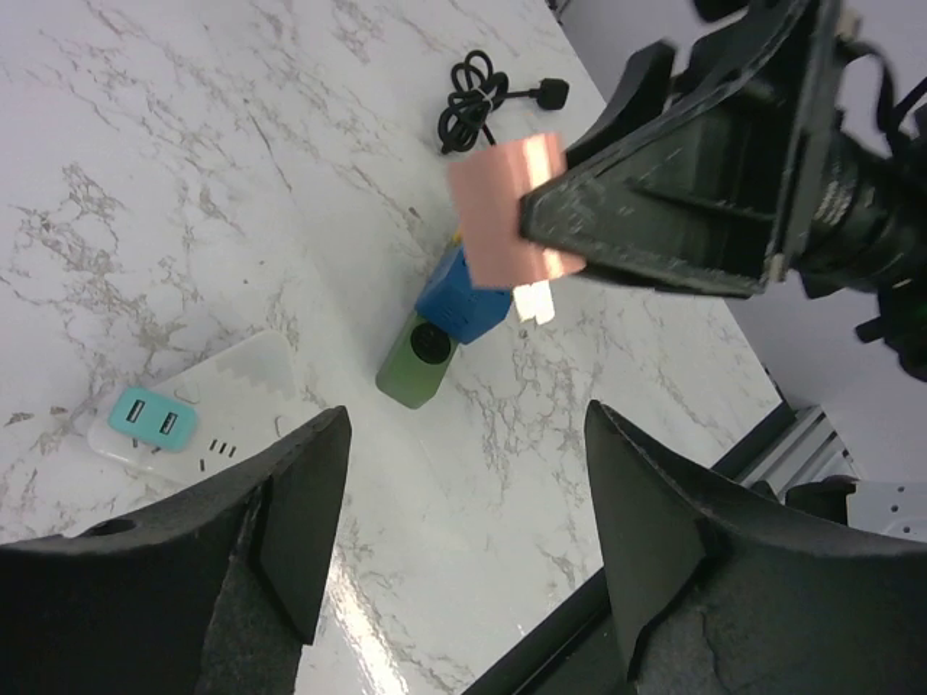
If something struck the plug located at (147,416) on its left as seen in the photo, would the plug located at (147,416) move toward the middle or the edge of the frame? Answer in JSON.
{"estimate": "the middle"}
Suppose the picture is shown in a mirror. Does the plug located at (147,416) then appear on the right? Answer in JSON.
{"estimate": "yes"}
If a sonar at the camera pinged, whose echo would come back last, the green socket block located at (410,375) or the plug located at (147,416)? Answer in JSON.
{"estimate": "the green socket block"}
